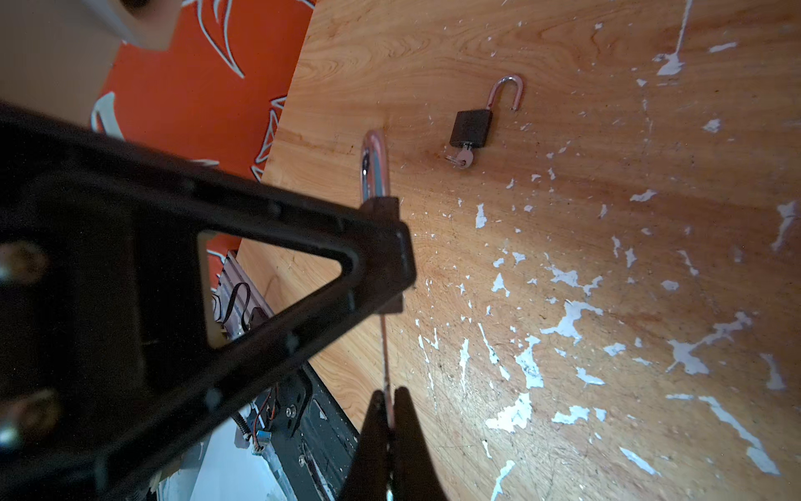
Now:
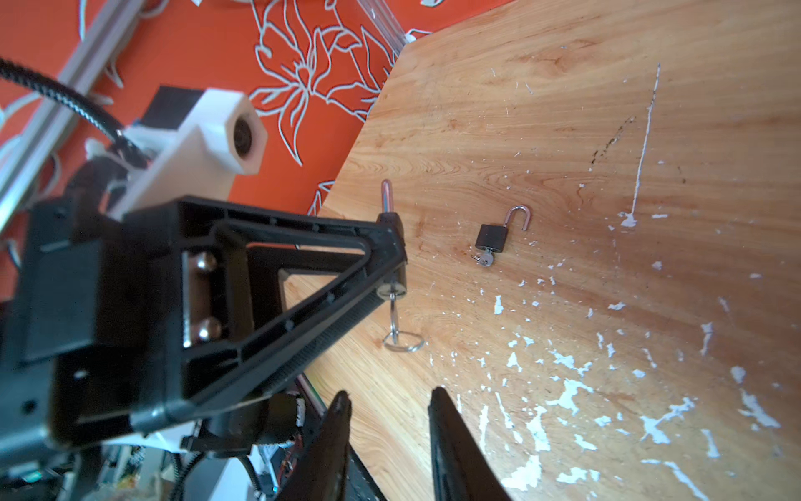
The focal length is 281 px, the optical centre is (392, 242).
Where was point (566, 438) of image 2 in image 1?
[564, 371]
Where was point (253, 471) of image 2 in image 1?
[237, 417]
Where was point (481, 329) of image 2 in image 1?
[459, 249]
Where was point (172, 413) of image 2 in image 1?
moved
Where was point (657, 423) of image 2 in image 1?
[693, 348]
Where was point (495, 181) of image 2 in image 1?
[476, 49]
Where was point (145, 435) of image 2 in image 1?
moved
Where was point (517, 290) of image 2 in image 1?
[504, 194]
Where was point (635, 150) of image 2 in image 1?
out of view
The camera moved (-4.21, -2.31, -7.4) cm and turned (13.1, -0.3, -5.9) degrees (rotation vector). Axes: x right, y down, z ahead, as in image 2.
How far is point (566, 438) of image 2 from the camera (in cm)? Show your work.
Match in image 1: (564, 371)
Lens distortion: small, but non-square pixels can throw off triangulation
Depth ~ 22.9 cm
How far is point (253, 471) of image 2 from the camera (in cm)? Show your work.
Match in image 1: (237, 417)
Lens distortion: small, but non-square pixels can throw off triangulation
Depth ~ 42.3 cm
